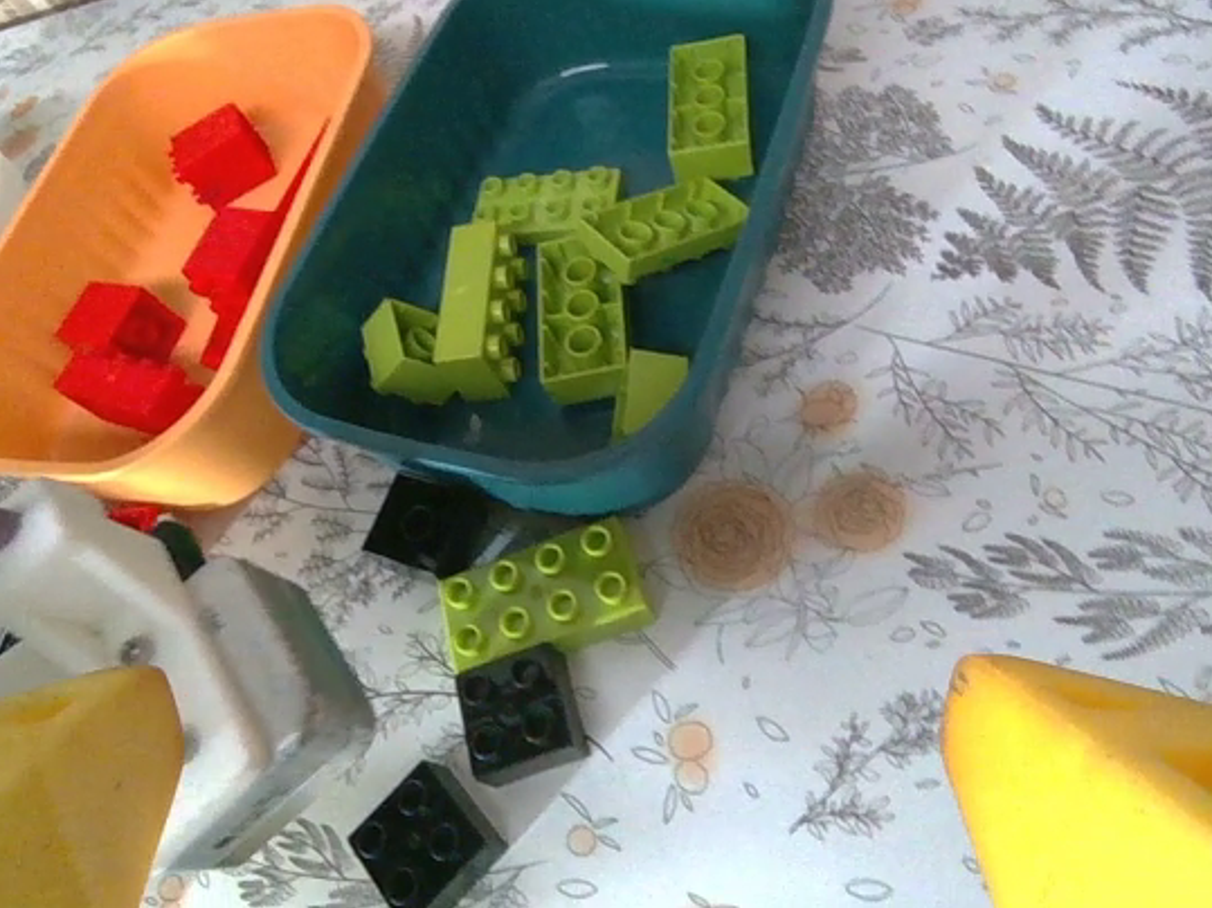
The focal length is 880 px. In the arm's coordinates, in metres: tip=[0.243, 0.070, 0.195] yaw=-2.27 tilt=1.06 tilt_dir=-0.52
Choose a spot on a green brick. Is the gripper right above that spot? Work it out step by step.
Green brick: at (545, 589)
Where the gripper would land: (769, 859)
Gap right in the image ≈ -0.057 m
Gap up in the image ≈ 0.077 m
Image right, in the arm's axes = (cos(yaw), sin(yaw)) = (cos(-2.27), sin(-2.27)) = (-0.644, -0.765)
Image up, in the arm's axes = (-sin(yaw), cos(yaw)) = (0.765, -0.644)
Move = gap right × image right + gap up × image up = -0.057 × (-0.644, -0.765) + 0.077 × (0.765, -0.644) = (0.096, -0.006) m
Target = tip + move = (0.243, 0.070) + (0.096, -0.006) = (0.339, 0.064) m
Distance to move = √(0.096² + (-0.006)²) = 0.096 m
Lined up (within 0.02 m)? 0.096 ≥ 0.02, so no
